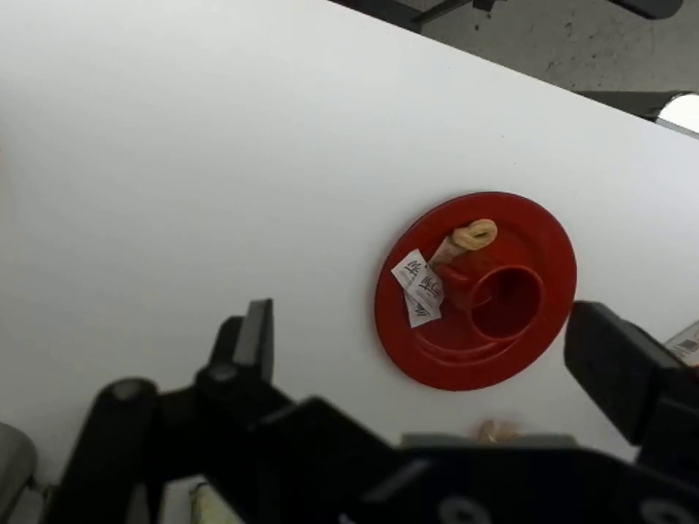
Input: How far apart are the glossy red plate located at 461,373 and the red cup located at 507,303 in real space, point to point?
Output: My estimate is 10.8cm.
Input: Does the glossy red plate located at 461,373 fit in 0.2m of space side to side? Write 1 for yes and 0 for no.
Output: 0
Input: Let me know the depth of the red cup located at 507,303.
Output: It's about 65.8cm away.
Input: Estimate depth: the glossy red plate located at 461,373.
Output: I'd say 68.6cm.
